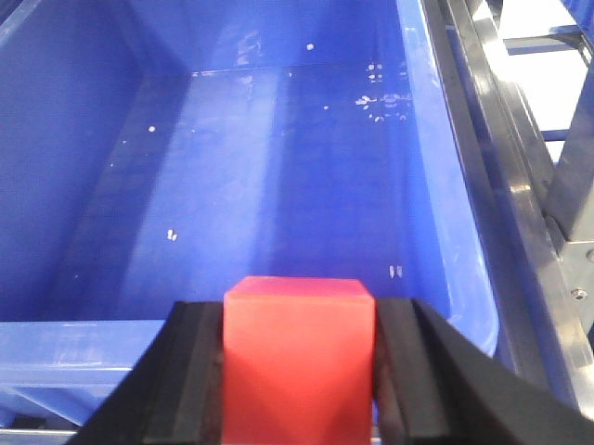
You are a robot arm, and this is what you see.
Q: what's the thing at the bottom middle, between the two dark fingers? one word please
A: block
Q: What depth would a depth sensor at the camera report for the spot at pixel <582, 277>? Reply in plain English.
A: It's about 36.9 cm away.
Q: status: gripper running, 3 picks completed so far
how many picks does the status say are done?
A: the status says 3 picks are done.
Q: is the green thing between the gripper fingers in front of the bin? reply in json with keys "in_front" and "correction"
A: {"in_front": true, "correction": "the thing between the fingers is red, not green"}
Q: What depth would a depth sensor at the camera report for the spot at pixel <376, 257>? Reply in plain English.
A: Maybe 39.9 cm.
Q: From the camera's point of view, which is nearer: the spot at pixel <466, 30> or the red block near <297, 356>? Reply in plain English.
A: The red block near <297, 356> is in front.
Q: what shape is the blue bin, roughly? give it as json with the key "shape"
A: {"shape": "rectangular"}
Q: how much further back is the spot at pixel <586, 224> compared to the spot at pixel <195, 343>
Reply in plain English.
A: The spot at pixel <586, 224> sits 24.1 cm further back.
